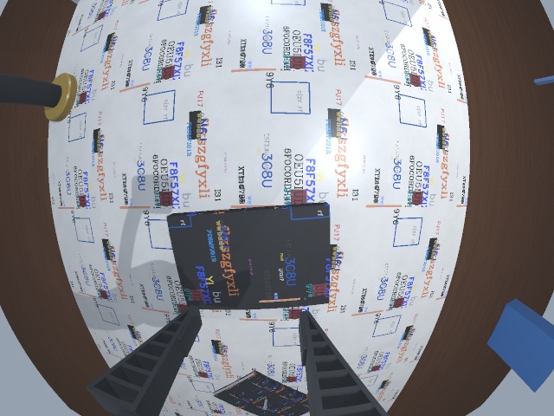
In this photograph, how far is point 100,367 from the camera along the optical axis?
1.240 meters

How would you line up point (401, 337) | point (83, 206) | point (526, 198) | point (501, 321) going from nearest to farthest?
point (83, 206)
point (401, 337)
point (526, 198)
point (501, 321)

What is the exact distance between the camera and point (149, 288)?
298 millimetres

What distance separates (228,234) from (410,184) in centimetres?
25.5

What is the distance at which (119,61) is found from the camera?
9.00 inches

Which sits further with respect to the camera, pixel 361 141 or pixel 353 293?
pixel 353 293

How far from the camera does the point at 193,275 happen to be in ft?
0.892

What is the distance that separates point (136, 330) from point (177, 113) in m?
0.388

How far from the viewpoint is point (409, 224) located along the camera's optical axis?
283mm

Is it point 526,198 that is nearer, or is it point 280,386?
point 280,386

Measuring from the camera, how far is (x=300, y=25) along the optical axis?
22.8 cm

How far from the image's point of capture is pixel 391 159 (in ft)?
0.870

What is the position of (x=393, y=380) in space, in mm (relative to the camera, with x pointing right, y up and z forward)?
(273, -405, 358)

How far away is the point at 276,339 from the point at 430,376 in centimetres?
221.4

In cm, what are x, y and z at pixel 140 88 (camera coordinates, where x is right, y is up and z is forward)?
(-19.3, 16.8, 24.1)

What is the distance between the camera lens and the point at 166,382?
82mm

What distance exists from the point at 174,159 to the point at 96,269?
258 mm
